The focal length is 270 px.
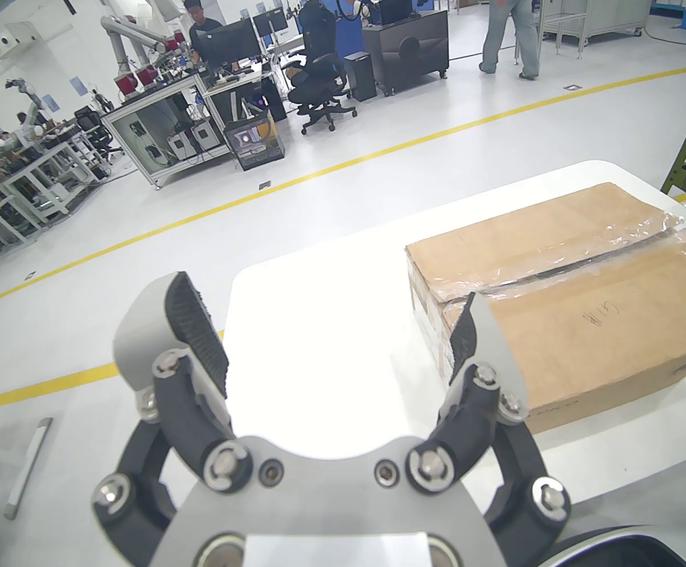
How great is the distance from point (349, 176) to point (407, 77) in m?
1.408

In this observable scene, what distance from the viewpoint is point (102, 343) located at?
1327 millimetres

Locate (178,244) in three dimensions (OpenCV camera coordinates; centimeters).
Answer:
(-108.4, -25.6, 172.1)

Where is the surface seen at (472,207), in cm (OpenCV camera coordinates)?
(25.1, -14.8, 53.1)

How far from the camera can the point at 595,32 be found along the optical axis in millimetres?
2214

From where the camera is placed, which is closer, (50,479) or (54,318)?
(50,479)

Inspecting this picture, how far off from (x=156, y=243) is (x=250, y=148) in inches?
39.35

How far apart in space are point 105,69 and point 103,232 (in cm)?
357.0

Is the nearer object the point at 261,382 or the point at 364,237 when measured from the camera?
the point at 261,382

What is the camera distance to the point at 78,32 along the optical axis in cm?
322.7

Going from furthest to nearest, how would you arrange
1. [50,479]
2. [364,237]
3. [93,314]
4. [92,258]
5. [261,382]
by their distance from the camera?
[92,258], [93,314], [50,479], [364,237], [261,382]

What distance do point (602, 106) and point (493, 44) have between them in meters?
0.908

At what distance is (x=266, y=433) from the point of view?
349mm

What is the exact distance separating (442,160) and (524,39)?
1195 mm

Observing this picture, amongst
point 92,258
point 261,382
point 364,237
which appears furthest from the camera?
point 92,258

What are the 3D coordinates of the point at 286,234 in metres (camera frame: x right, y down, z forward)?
(-0.320, -0.278, 1.532)

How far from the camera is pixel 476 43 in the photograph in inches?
108.32

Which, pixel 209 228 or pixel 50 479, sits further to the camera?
pixel 209 228

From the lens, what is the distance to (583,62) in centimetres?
199.1

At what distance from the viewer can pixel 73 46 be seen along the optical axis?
128.08 inches

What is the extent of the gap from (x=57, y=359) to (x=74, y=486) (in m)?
0.774

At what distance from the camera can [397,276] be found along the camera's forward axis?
462 millimetres

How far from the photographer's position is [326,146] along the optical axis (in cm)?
205.8
